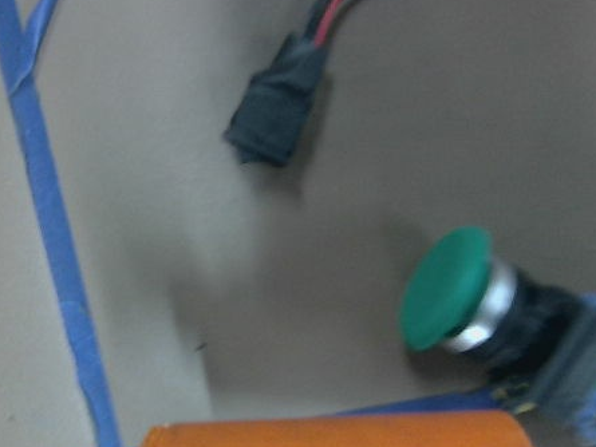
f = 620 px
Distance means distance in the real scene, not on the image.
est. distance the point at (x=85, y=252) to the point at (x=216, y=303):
0.046 metres.
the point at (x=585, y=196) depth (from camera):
0.199 metres.
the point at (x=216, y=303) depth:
0.203 metres.
